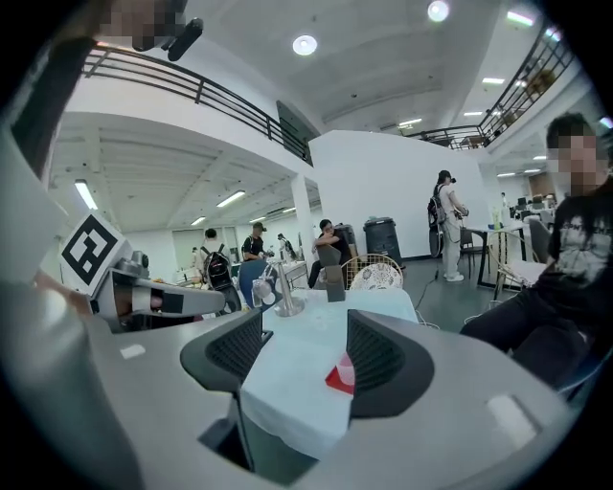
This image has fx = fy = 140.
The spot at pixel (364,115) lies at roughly 392.1 cm from the camera.
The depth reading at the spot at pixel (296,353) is 36.6 cm.
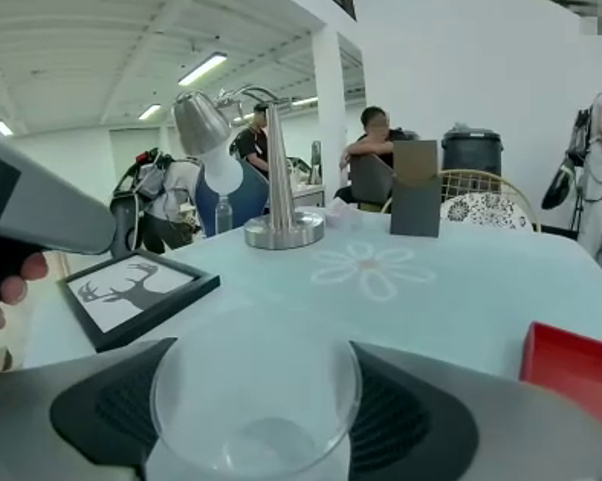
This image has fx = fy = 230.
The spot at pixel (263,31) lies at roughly 233.1 cm from the camera.
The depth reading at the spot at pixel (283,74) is 361.4 cm.
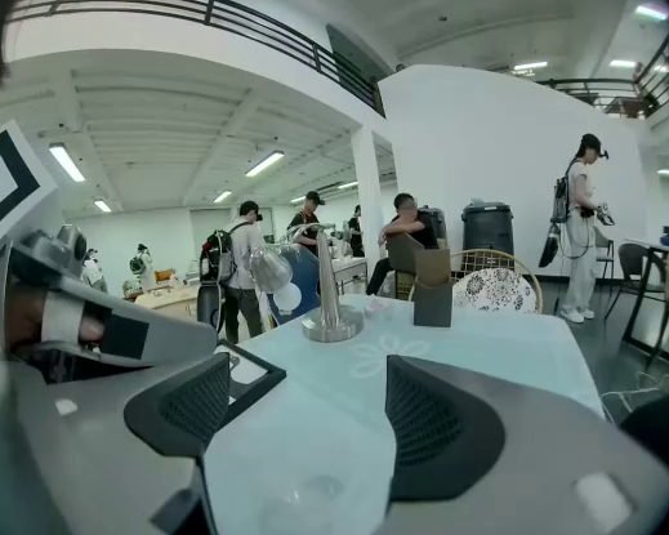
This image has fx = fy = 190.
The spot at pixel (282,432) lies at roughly 19.3 cm from the camera.
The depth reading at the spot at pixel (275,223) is 494.0 cm.
